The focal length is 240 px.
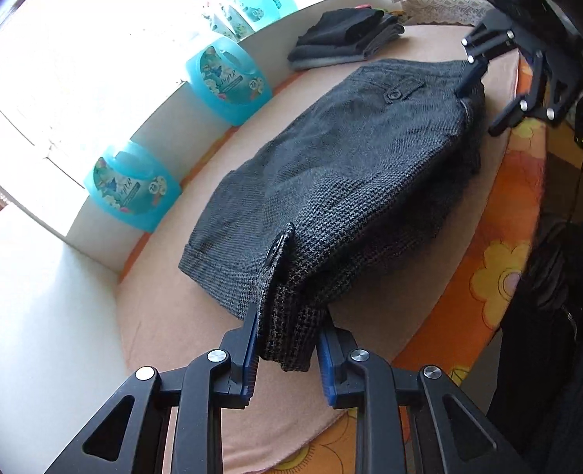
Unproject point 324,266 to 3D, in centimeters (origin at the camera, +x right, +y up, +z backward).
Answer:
(1.4, -1.2, -10.1)

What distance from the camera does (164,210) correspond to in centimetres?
50.0

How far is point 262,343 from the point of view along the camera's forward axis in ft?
0.310

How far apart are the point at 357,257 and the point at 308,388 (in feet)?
0.370

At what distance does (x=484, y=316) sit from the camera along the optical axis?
4.50 inches

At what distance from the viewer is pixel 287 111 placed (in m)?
0.437

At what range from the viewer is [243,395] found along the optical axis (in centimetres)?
6.3

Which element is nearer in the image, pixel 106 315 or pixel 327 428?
pixel 327 428

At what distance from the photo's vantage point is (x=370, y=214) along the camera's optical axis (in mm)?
104

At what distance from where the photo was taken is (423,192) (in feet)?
0.494

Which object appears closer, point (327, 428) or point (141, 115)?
point (327, 428)

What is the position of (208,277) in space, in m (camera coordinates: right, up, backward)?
(-0.084, -0.041, -0.232)

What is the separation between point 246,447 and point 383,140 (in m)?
0.308

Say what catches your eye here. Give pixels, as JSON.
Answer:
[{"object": "grey tweed pants", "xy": [351, 176]}]

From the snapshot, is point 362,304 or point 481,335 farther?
point 362,304

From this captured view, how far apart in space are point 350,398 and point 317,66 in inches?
27.30

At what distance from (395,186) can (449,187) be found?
3.36 inches

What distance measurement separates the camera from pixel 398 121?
0.213 meters
